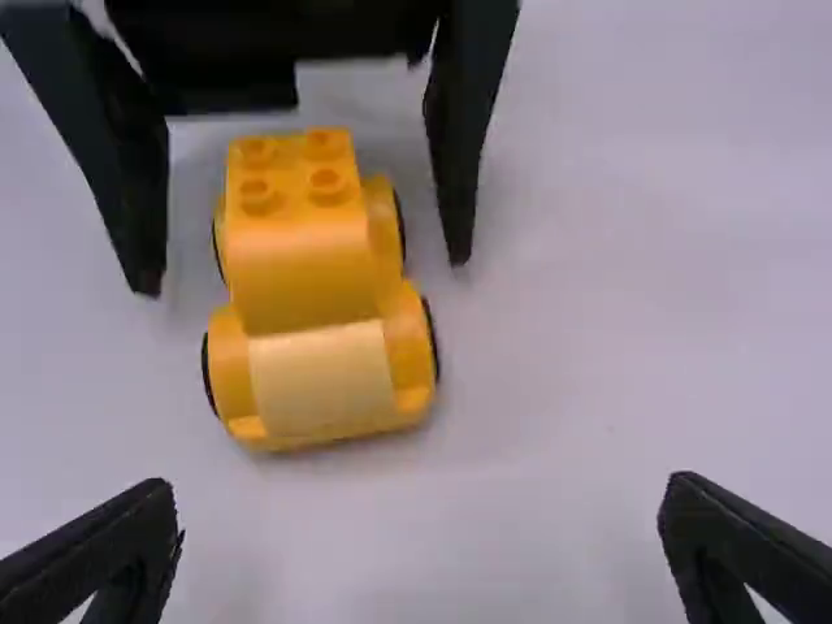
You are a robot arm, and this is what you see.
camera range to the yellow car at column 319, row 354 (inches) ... 4.7
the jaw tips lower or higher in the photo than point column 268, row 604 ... higher
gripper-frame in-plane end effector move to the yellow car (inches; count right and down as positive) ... [-0.9, -0.5]
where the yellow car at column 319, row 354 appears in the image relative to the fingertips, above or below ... above
